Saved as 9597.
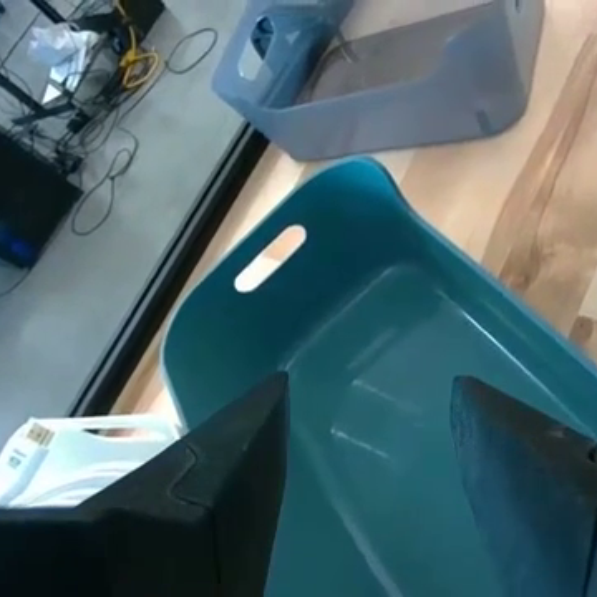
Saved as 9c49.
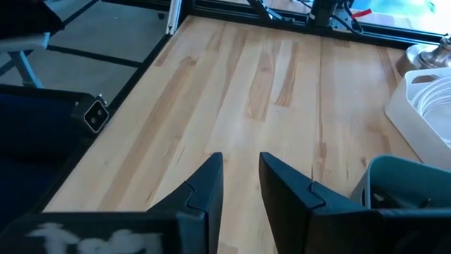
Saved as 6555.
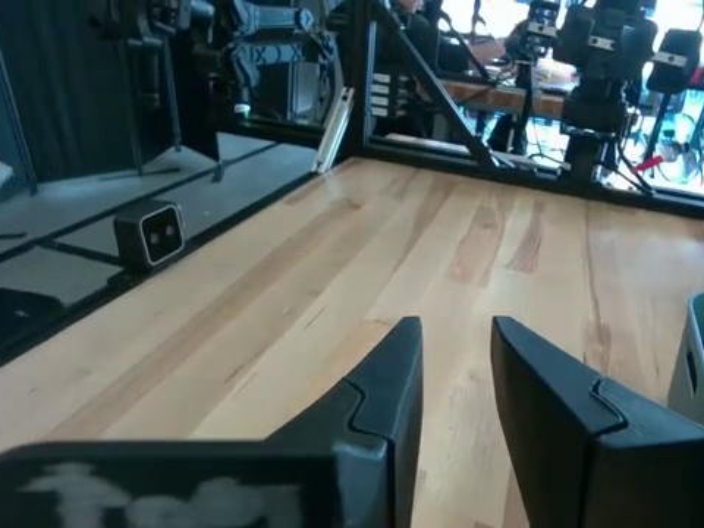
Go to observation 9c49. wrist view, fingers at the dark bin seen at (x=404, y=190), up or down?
down
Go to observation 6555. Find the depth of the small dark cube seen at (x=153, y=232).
approximately 15.6 inches
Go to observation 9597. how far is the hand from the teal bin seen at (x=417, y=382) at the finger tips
approximately 6.7 inches
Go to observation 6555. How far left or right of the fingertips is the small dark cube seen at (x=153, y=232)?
left 9.3 inches
